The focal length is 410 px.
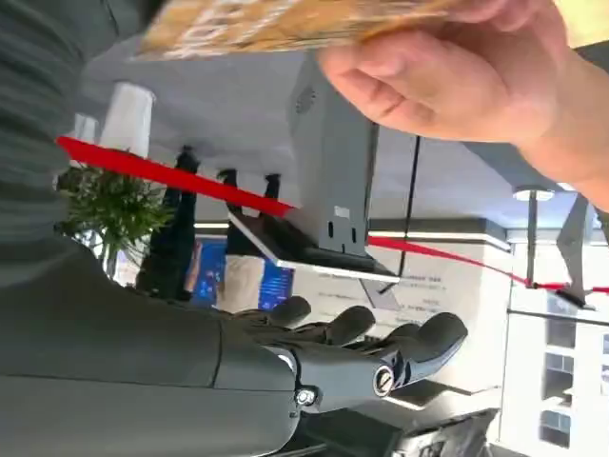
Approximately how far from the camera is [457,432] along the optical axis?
2.633 meters

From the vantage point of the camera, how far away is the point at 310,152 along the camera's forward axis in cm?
122.9

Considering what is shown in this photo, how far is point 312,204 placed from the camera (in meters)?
1.189

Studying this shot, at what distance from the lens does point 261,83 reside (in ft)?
7.443

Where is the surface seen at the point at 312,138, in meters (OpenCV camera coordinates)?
(0.027, -0.268, 1.233)

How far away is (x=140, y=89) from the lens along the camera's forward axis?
8.409 feet

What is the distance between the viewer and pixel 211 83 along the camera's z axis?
2357 millimetres

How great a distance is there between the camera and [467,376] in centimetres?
434.6

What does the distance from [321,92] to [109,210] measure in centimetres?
174.7

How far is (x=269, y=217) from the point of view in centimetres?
134.1

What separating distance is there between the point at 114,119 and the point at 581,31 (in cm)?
255.5

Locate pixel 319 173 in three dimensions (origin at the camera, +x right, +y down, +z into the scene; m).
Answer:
(0.045, -0.157, 1.183)

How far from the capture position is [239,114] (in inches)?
107.86

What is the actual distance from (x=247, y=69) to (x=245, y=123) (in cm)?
73.4

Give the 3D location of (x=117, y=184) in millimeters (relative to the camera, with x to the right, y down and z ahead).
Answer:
(-1074, -256, 2486)
